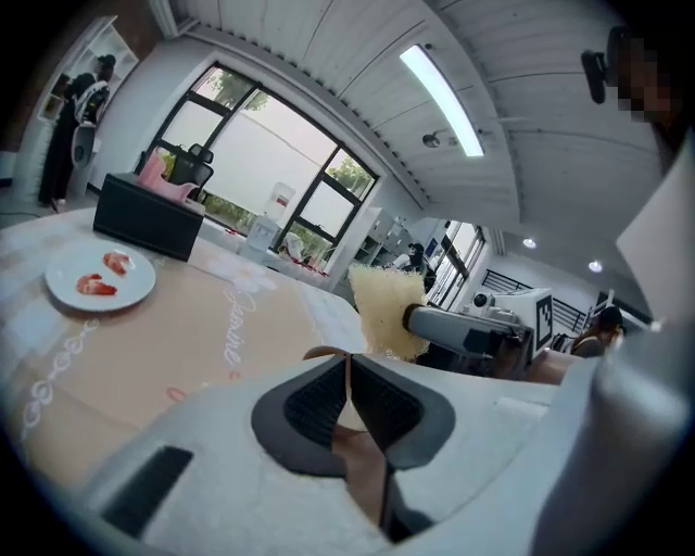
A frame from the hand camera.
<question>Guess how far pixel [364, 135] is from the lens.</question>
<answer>About 217.5 cm from the camera.</answer>
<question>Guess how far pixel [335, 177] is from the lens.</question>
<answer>About 266.6 cm from the camera.</answer>
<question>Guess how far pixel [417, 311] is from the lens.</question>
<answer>About 12.4 cm from the camera.</answer>
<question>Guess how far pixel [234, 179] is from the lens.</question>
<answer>About 199.5 cm from the camera.</answer>
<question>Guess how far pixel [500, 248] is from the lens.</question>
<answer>About 404.9 cm from the camera.</answer>
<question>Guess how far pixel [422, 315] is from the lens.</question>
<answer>About 12.1 cm from the camera.</answer>
